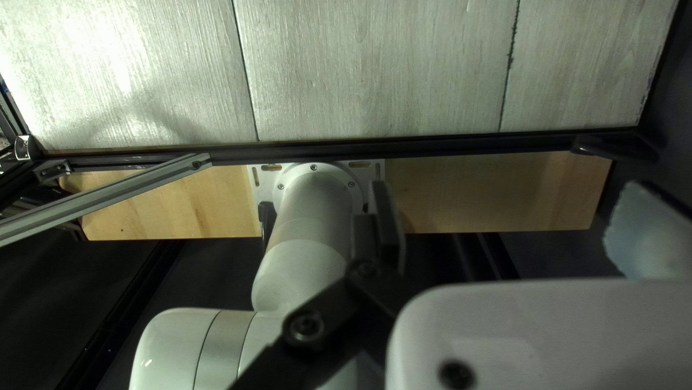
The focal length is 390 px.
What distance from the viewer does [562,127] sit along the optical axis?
46.8cm

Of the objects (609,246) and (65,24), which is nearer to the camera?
(609,246)

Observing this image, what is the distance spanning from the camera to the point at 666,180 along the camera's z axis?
441 mm

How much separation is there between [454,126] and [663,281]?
41.2 centimetres

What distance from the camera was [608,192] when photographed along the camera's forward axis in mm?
511

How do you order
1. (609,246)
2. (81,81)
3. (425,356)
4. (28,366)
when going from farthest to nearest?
(28,366), (81,81), (609,246), (425,356)

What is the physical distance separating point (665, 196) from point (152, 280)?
3.096 ft

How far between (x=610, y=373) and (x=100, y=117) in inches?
23.04

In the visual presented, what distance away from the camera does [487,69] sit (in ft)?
1.436

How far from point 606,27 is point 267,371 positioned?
1.592 feet

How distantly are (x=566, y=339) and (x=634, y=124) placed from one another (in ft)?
1.667

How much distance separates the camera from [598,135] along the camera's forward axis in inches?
18.13

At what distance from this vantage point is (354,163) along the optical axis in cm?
51.5

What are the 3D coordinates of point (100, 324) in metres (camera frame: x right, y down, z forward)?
(-0.482, 0.263, 0.773)

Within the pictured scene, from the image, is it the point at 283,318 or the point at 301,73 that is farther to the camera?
the point at 301,73

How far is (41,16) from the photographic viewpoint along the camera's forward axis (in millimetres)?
443

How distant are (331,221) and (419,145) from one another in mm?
156

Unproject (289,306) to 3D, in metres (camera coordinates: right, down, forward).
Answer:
(-0.042, 0.093, 0.319)

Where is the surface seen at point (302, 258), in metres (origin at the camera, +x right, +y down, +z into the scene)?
(-0.036, 0.062, 0.363)

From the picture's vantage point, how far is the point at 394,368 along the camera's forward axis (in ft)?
0.234

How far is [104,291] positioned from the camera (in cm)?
84.4

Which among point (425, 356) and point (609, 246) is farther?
point (609, 246)

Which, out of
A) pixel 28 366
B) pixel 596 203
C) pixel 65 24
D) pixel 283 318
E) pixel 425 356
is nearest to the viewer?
pixel 425 356
